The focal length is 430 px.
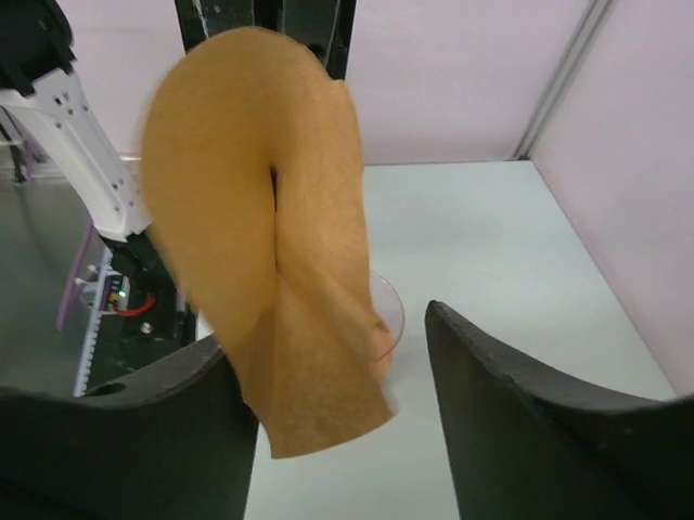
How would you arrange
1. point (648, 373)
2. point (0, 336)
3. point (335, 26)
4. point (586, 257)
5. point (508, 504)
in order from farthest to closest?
point (586, 257) → point (648, 373) → point (0, 336) → point (335, 26) → point (508, 504)

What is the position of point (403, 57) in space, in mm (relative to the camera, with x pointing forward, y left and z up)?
(769, -95, 373)

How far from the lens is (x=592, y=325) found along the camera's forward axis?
2.286 ft

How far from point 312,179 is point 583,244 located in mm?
861

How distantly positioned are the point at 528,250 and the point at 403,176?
284 mm

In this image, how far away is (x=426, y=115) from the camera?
2.874 feet

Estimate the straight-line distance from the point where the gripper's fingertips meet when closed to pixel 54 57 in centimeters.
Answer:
43.3

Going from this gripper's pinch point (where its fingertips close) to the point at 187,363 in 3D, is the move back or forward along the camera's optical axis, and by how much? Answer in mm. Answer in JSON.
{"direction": "back", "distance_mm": 59}

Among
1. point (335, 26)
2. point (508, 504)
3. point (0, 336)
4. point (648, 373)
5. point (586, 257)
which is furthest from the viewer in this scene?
point (586, 257)

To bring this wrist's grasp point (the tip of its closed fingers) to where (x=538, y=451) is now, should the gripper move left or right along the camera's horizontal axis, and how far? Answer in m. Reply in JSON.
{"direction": "right", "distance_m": 0.028}

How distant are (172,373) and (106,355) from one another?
0.589 meters

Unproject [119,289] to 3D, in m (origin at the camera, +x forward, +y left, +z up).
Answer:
(0.649, 0.357, -0.042)

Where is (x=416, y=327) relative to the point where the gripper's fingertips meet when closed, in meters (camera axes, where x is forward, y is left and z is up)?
(0.512, -0.103, -0.085)

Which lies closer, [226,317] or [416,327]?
[226,317]

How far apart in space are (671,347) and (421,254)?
41.2 cm

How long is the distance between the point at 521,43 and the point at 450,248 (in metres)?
0.405

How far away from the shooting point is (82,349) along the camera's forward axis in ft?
1.919

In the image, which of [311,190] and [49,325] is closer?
[311,190]

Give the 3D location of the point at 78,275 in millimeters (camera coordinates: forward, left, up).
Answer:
(652, 424, -21)

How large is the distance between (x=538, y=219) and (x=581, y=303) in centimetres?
19.6

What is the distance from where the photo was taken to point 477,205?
84.3 centimetres

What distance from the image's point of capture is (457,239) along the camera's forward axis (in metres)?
0.780

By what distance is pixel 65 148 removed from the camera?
435mm

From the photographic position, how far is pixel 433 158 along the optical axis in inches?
38.46

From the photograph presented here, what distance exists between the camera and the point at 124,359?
1.906 ft

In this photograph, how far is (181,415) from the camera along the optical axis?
0.234 feet
